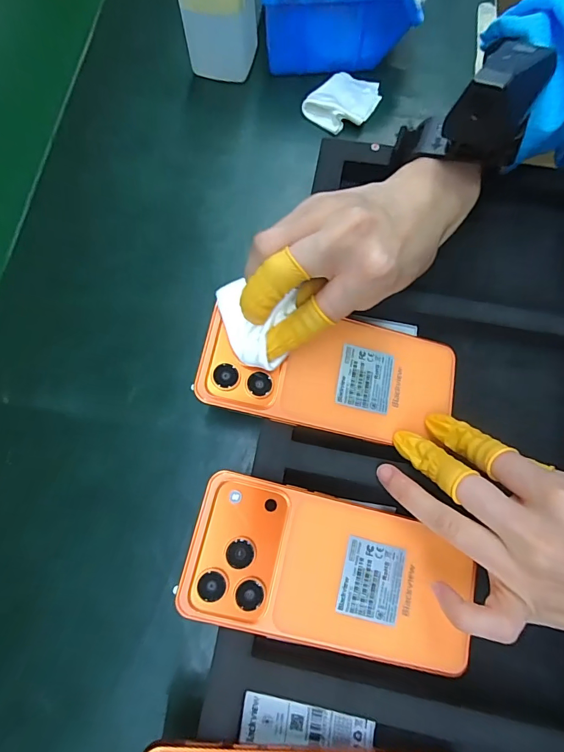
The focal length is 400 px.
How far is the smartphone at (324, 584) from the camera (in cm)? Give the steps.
Opposite edges: (182, 569), (469, 641)
True span across the line of sight ≈ 16.4 cm
Span in pixels = √((469 − 182)² + (641 − 569)²) = 296 px
Distance = focal length × true span / span in pixels = 400 × 16.4 / 296 = 22.2 cm
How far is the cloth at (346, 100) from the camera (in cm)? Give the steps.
Opposite edges: (319, 127), (376, 82)
True span across the line of sight ≈ 6.5 cm
Span in pixels = √((376 − 319)² + (127 − 82)²) = 73 px
Distance = focal length × true span / span in pixels = 400 × 6.5 / 73 = 35.6 cm
